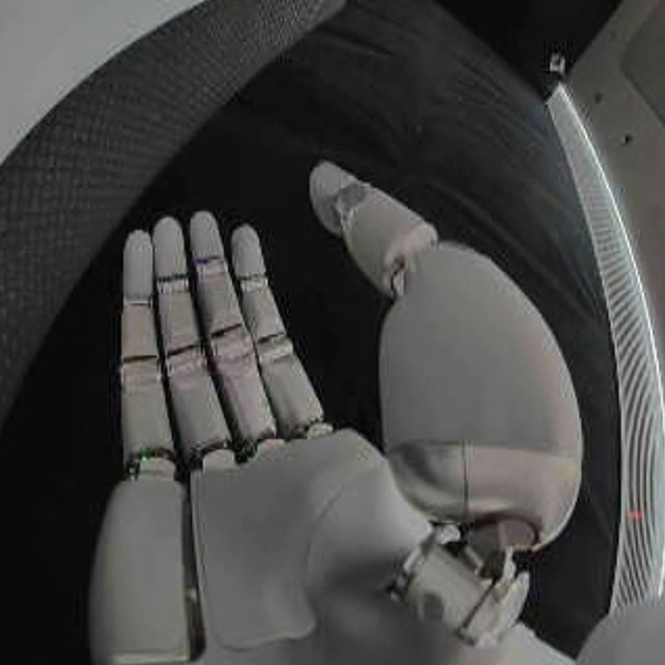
The point at column 139, row 182 appears at a camera distance of 218 millimeters.
The point at column 109, row 80 appears at a camera distance of 122 millimeters.
The point at column 245, row 51 appears at a camera distance of 270 millimeters.
The point at column 174, row 32 appears at a camera distance of 149 millimeters.
The point at column 279, row 26 appears at a camera distance of 306 millimeters.
